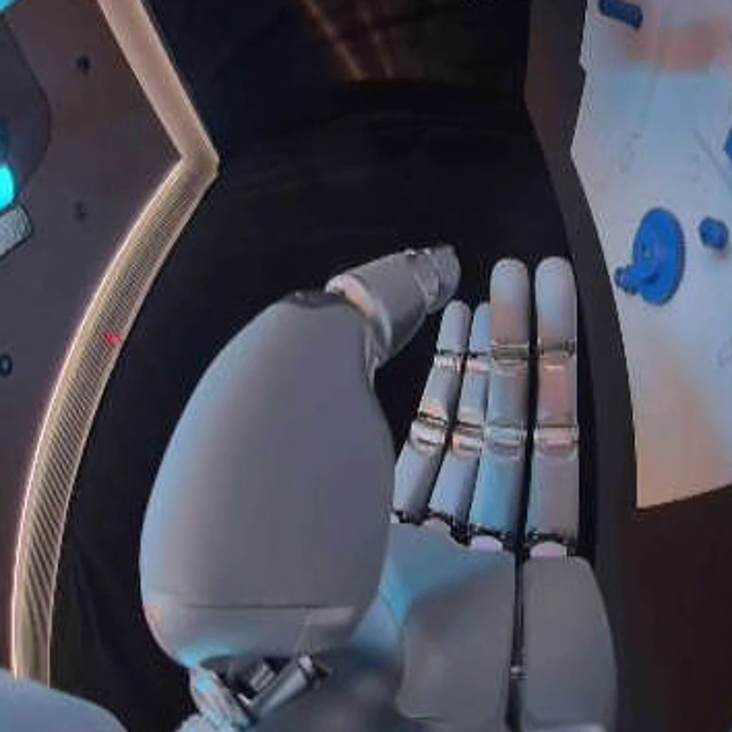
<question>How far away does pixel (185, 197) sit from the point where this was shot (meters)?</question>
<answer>1.465 meters.</answer>
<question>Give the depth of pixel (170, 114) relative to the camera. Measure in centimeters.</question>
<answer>137.4 centimeters.</answer>
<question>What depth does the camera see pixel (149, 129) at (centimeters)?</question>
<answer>128.3 centimeters.</answer>
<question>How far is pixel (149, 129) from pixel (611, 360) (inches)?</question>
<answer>93.9 inches.</answer>
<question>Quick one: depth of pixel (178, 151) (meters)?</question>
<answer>1.470 meters.</answer>
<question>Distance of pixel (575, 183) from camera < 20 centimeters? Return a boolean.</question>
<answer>False</answer>
